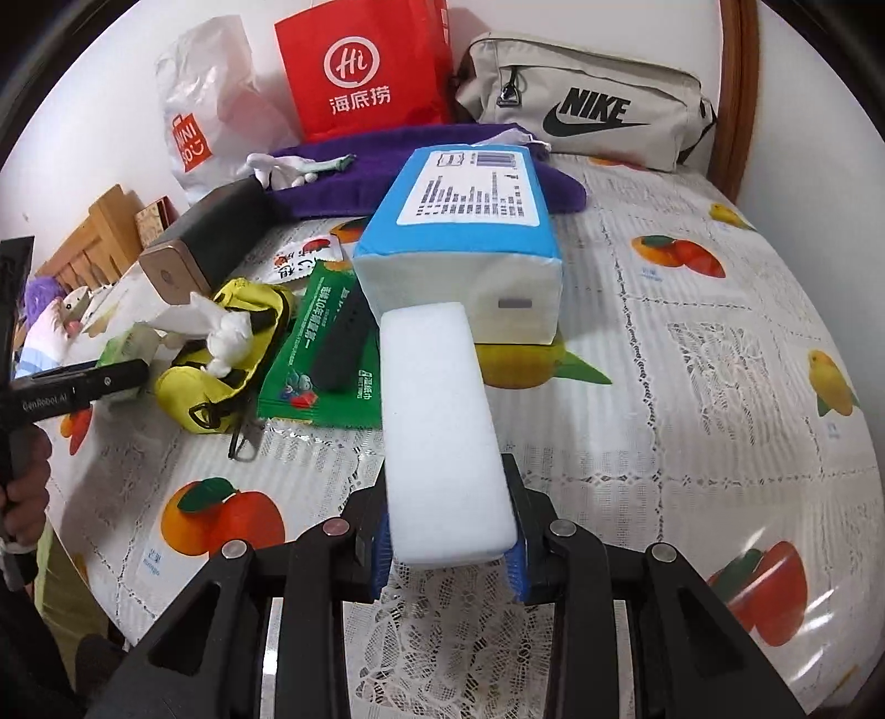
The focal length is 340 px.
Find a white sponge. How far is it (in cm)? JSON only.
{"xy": [447, 485], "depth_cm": 8.0}
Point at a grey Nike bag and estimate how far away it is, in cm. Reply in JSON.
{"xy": [582, 100], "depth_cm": 29.9}
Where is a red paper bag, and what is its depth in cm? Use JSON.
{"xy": [394, 88], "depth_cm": 33.7}
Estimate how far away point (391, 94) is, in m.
0.34
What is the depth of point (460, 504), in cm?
7.7
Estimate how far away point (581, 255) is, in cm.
21.4
